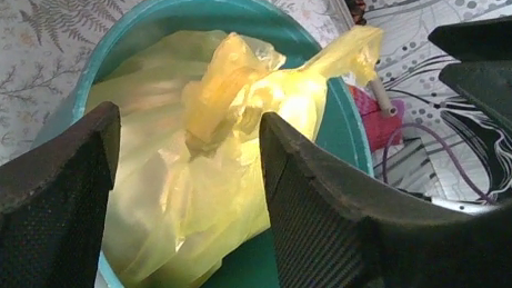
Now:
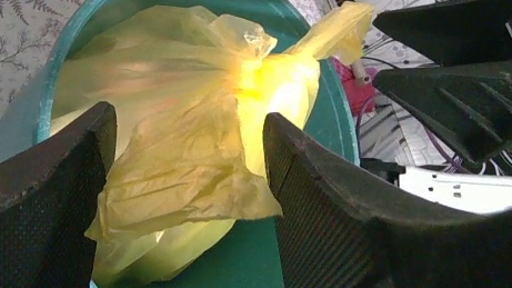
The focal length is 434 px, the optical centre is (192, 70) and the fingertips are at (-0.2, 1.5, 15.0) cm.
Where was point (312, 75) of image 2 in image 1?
[319, 89]
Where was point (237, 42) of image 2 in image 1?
[248, 59]
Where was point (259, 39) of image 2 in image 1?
[269, 56]
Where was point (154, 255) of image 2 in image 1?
[175, 264]
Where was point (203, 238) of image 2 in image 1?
[221, 249]
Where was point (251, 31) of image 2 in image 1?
[262, 49]
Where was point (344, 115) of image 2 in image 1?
[359, 136]
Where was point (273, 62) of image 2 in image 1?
[282, 77]
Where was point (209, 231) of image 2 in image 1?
[226, 243]
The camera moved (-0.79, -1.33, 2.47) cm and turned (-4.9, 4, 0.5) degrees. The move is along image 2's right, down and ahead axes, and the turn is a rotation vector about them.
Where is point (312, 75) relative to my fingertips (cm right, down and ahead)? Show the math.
Match in image 1: (319, 89)
Lens distortion: small
Corrected for the turn = (319, 89) rotated by (4.9, -4, -0.5) degrees = (287, 51)
Disparity in x = 287 - 312 = -25 px
Pixels from centre = 287 - 192 = 95 px
Depth = (focal length * move right - pixels from centre * move ahead) / disparity = (434 * (-0.79) - 95 * 2.47) / (-25) = (-342.86 - 234.65) / (-25) = -577.51 / (-25) = 23.1 cm
Right of the camera = (x - centre x) * depth / focal length = (312 - 192) * 23.1 / 434 = 6.4 cm
Down from the camera = (y - centre y) * depth / focal length = (75 - 70) * 23.1 / 434 = 0.3 cm
From the fingertips = (right, down, depth) - fingertips = (6.4, 0.3, 23.1) - (-0.2, 1.5, 15.0) = (6.6, -1.2, 8.1) cm
Is that point where the fingertips would close? no
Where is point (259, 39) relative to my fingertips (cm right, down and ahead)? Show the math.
Match in image 1: (269, 56)
Lens distortion: small
Corrected for the turn = (269, 56) rotated by (4.9, -4, -0.5) degrees = (238, 18)
Disparity in x = 238 - 259 = -21 px
Pixels from centre = 238 - 192 = 46 px
Depth = (focal length * move right - pixels from centre * move ahead) / disparity = (434 * (-0.79) - 46 * 2.47) / (-21) = (-342.86 - 113.62) / (-21) = -456.48 / (-21) = 21.7 cm
Right of the camera = (x - centre x) * depth / focal length = (259 - 192) * 21.7 / 434 = 3.3 cm
Down from the camera = (y - centre y) * depth / focal length = (39 - 70) * 21.7 / 434 = -1.5 cm
From the fingertips = (right, down, depth) - fingertips = (3.3, -1.5, 21.7) - (-0.2, 1.5, 15.0) = (3.5, -3.0, 6.7) cm
Is that point where the fingertips would close? no
